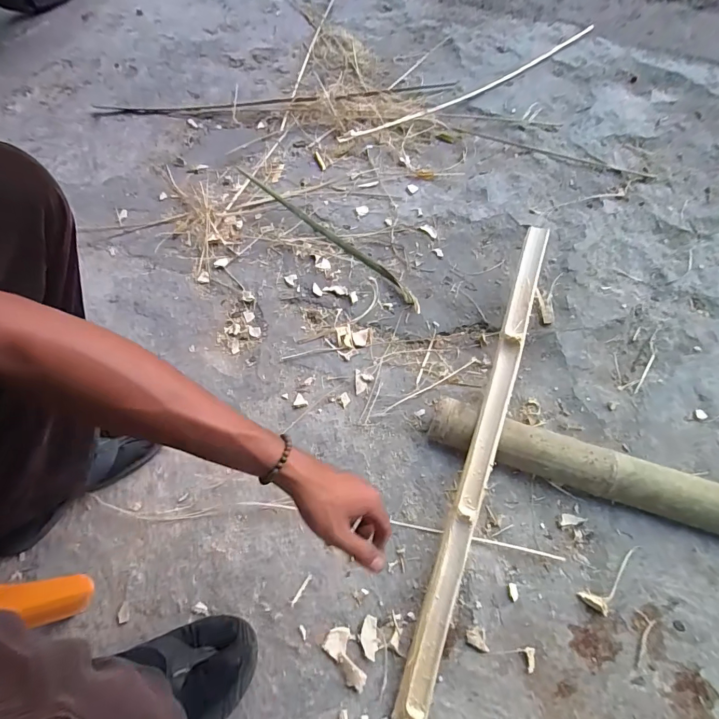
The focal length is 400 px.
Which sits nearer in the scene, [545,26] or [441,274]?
[441,274]

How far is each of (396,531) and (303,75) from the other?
1209mm

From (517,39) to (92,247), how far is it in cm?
132.7

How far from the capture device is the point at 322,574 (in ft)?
1.885

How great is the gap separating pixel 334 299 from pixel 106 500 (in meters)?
0.503

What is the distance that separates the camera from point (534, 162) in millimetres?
960

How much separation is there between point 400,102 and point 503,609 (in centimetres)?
113.1

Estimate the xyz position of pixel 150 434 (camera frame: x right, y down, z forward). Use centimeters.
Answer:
(-18.4, 6.6, 35.7)

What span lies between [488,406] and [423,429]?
0.112 meters

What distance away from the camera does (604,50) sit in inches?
46.31

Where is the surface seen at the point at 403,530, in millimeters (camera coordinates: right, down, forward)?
(65, 255, 601)

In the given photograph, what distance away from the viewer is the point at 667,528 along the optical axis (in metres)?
0.593

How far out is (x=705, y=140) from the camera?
985 mm

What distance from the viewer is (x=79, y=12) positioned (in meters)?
1.434

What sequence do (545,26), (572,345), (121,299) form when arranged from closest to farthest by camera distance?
(572,345) → (121,299) → (545,26)

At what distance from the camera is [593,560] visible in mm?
579

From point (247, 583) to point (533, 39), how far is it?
5.210 ft

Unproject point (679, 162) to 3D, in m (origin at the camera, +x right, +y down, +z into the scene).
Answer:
(0.754, -0.463, 0.953)

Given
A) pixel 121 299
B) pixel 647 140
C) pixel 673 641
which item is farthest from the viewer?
pixel 647 140

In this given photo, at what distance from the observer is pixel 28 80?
3.924 ft

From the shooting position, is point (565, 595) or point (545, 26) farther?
point (545, 26)

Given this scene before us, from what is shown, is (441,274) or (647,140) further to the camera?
(647,140)

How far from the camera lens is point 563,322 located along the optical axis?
746 mm
